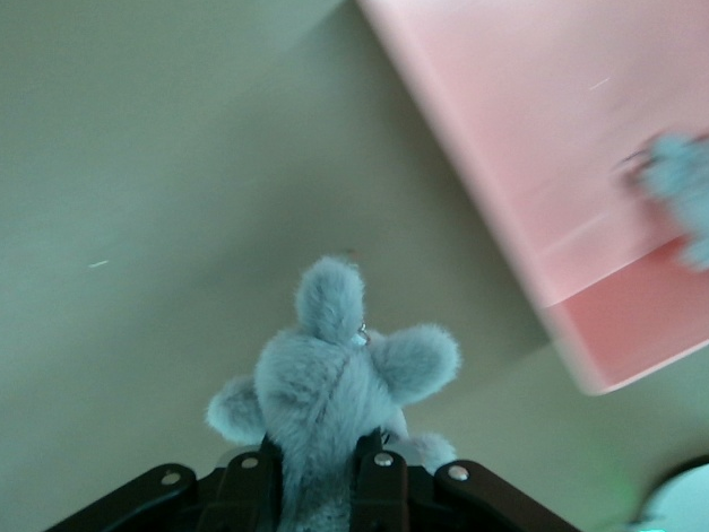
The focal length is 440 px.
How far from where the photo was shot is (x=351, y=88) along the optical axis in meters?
0.31

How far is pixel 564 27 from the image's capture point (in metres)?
0.30

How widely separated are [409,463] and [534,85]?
0.29 meters

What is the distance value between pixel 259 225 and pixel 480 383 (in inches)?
10.01

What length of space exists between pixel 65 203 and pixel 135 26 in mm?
142

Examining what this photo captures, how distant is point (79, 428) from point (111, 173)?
263 millimetres

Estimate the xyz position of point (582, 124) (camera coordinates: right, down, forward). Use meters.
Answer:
(0.170, -0.106, 0.324)

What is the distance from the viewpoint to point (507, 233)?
14.01 inches

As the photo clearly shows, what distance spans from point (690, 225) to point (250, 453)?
1.099ft

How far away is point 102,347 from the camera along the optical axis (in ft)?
1.27

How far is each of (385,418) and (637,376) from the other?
247 millimetres

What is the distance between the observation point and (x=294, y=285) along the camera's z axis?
0.37 m

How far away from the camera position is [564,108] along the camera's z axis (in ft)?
1.04

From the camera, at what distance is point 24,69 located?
0.29 m

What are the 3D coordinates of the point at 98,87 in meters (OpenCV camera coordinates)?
(-0.176, -0.123, 0.300)

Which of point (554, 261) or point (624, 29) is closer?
point (624, 29)

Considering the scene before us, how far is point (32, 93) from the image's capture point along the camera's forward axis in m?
0.30

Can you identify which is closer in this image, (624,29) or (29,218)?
(624,29)

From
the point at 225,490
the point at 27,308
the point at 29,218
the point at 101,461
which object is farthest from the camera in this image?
the point at 101,461

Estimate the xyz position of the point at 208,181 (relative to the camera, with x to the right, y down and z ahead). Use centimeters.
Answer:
(-11.0, -6.4, 33.0)

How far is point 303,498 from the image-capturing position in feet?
0.39

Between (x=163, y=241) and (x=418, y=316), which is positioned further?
(x=418, y=316)

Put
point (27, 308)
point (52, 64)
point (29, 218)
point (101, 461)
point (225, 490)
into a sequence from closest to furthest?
point (225, 490) → point (52, 64) → point (29, 218) → point (27, 308) → point (101, 461)
